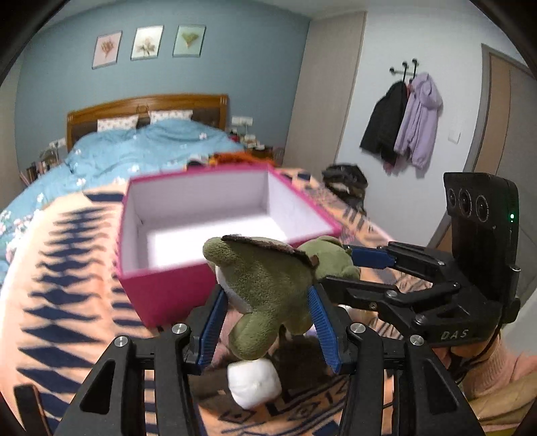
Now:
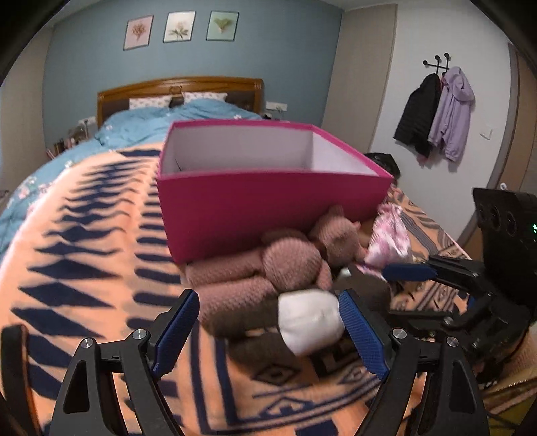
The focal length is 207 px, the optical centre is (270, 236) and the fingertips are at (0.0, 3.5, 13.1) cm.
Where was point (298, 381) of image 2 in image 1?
[255, 420]
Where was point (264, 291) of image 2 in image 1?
[221, 355]
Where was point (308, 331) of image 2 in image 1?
[251, 394]
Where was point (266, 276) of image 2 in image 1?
[222, 342]
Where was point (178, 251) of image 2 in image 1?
[147, 318]
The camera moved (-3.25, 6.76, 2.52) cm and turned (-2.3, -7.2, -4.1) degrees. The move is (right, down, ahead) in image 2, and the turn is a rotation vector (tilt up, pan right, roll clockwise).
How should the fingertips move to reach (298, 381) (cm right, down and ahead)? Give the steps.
Match in image 1: (255, 420)
Lens distortion: too large to triangulate
Estimated depth: about 13.7 cm
Right of the camera: about 2.3 cm
Down from the camera: about 11.8 cm
From the fingertips = (right, down, depth) - fingertips = (2.3, 11.8, 13.7) - (0.0, 3.5, 13.1) = (2.3, 8.3, 0.6) cm
Would closing now pinch that exact spot? no
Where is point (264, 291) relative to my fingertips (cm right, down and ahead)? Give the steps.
Match in image 1: (221, 355)
Lens distortion: too large to triangulate
Estimated depth: about 17.6 cm
Right of the camera = (x - centre x) * depth / focal length = (264 - 270) * 17.6 / 207 = -0.5 cm
Down from the camera = (y - centre y) * depth / focal length = (291 - 236) * 17.6 / 207 = 4.7 cm
From the fingertips = (right, down, depth) - fingertips = (-0.5, 4.7, 17.6) - (0.0, 3.5, 13.1) = (-0.5, 1.2, 4.5) cm
Would closing now pinch that exact spot? no
